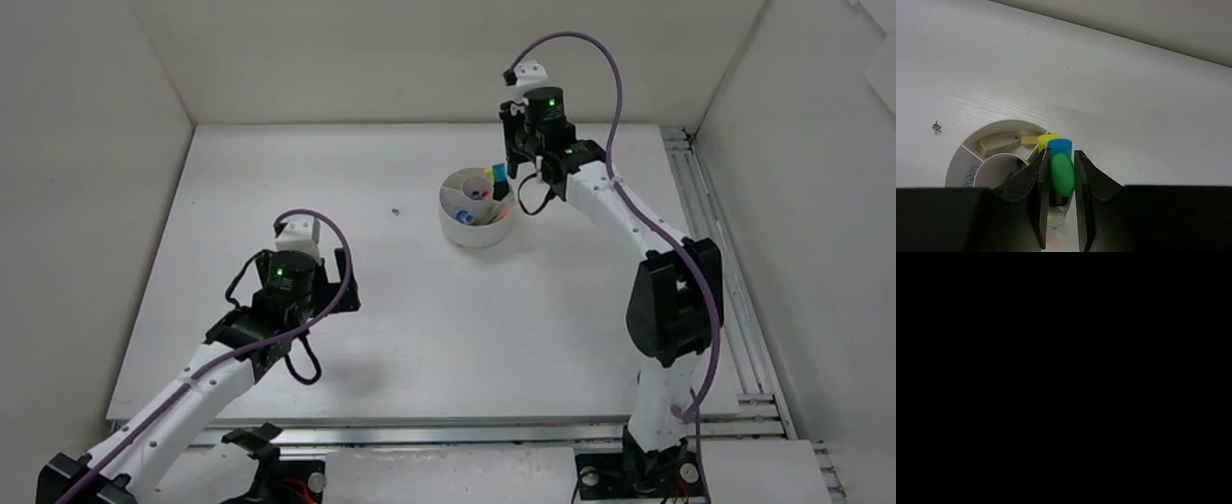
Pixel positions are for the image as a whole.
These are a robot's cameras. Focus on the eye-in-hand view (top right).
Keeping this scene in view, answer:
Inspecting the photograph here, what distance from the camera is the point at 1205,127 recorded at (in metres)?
0.344

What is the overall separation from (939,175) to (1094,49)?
33.4cm

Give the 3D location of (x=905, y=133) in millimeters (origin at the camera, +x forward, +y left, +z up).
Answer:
(337, 259, -14)

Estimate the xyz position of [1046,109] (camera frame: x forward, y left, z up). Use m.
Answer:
(0.348, 0.026, 0.026)

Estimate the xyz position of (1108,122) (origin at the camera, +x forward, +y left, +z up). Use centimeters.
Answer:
(34.4, -7.7, 0.4)

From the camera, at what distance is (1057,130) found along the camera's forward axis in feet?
1.117

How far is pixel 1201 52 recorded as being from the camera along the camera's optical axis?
1.197ft

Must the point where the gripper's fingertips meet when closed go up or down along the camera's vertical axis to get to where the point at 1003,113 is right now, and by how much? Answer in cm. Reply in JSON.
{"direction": "up", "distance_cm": 4.0}

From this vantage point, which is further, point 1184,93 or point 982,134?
point 1184,93

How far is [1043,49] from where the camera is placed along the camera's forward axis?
371 millimetres

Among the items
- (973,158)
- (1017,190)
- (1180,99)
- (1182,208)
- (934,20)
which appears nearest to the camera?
(1182,208)

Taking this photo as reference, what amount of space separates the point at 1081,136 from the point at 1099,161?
0.048 meters

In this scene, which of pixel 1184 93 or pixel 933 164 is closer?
pixel 933 164

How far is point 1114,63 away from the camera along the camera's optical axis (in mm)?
367

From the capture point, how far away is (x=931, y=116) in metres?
0.344

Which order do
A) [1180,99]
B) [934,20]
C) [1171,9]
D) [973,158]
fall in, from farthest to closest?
[934,20] → [1180,99] → [1171,9] → [973,158]

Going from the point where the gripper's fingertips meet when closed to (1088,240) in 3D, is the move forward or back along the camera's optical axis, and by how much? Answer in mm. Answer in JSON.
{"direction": "back", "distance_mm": 81}

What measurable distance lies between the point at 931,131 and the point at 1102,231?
36.6 centimetres

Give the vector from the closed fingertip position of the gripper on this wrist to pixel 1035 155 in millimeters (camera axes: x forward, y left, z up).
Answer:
(100, 32, -16)

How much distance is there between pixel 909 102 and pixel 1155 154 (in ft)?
1.377

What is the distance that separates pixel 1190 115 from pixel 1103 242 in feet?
1.199

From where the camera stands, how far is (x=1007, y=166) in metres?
0.238

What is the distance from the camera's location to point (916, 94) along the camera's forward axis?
0.352m

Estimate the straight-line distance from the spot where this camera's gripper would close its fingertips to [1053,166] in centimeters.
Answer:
2.7

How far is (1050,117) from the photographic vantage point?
345 mm

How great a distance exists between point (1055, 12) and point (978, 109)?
22.6 cm

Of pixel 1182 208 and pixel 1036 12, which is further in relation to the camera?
pixel 1036 12
